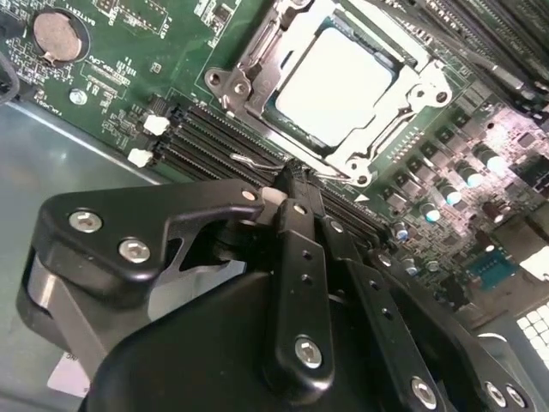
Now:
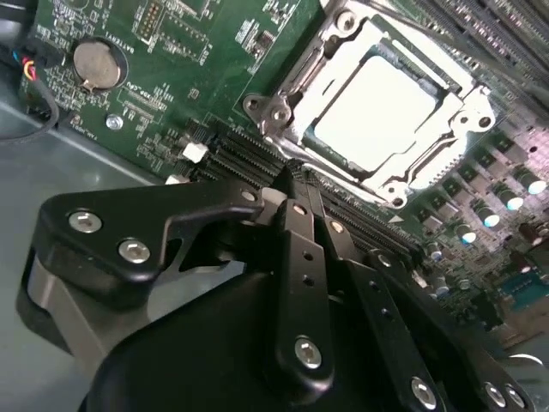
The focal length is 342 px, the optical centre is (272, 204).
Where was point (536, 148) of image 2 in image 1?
[493, 124]
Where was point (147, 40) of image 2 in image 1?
[108, 13]
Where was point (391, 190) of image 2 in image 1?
[354, 166]
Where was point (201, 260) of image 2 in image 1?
on the gripper
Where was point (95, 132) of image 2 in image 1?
[60, 108]
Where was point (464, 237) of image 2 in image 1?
[428, 215]
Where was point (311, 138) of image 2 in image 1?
[273, 112]
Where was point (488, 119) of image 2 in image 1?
[445, 94]
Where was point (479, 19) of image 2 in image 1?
out of view
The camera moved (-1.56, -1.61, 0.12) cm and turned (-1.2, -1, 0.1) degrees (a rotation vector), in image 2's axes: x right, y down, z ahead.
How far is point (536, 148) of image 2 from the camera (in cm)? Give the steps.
Match in image 1: (493, 124)
Lens distortion: small
Corrected for the turn = (493, 124) rotated by (1.2, 1, -0.1) degrees = (503, 115)
Disparity in x = 503 - 536 = -33 px
Pixels from centre = 503 - 272 = 231 px
Depth = (focal length * move right - pixels from centre * move ahead) / disparity = (342 * (-1.56) - 231 * 0.12) / (-33) = (-533.52 - 27.72) / (-33) = -561.24 / (-33) = 17.0 cm
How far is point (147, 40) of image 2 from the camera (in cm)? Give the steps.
Match in image 1: (108, 13)
Lens distortion: small
Corrected for the turn = (108, 13) rotated by (1.2, 1, -0.1) degrees = (113, 5)
Disparity in y = 5 - 40 = -35 px
Pixels from centre = 5 - 204 = -199 px
Depth = (focal length * move down - pixels from centre * move ahead) / disparity = (342 * (-1.61) - (-199) * 0.12) / (-35) = (-550.62 - (-23.88)) / (-35) = -526.74 / (-35) = 15.0 cm
